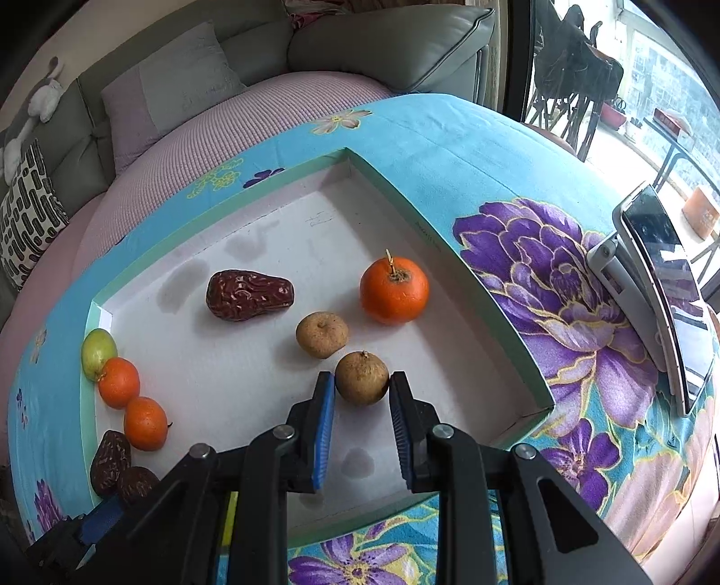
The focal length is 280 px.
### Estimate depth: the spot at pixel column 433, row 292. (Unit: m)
0.158 metres or so.

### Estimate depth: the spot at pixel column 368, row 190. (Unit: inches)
8.0 inches or so.

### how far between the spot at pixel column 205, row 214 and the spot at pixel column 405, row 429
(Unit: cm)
~21.5 centimetres

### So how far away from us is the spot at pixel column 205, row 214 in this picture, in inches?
I'd estimate 7.6 inches.

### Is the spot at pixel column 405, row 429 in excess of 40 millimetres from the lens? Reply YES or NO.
YES

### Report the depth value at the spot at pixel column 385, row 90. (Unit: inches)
Looks like 14.9 inches.

